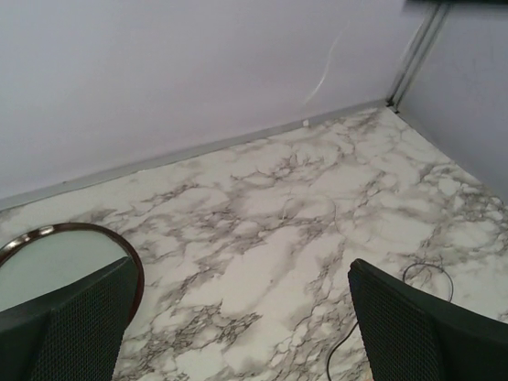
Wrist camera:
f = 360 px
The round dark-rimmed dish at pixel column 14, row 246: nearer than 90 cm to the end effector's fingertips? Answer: Yes.
